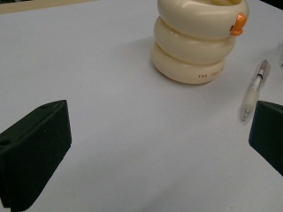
depth of the holder seen at (199, 40) Answer: 8.0 inches.
How far off is the point at (206, 113) from the point at (130, 91)? Answer: 3.7 inches.
Which object lies further away from the lens, the point at (130, 91) or the point at (156, 11)? Answer: The point at (156, 11).
What's the distance from my viewpoint to the point at (206, 113)? Answer: 8.8 inches.
If I'm looking through this camera, how far away is the point at (74, 26)? Answer: 12.9 inches.
The point at (78, 151) or the point at (42, 133): which one is farther away from the camera? Answer: The point at (78, 151).
distance from camera to the point at (55, 158)? Answer: 3.1 inches.
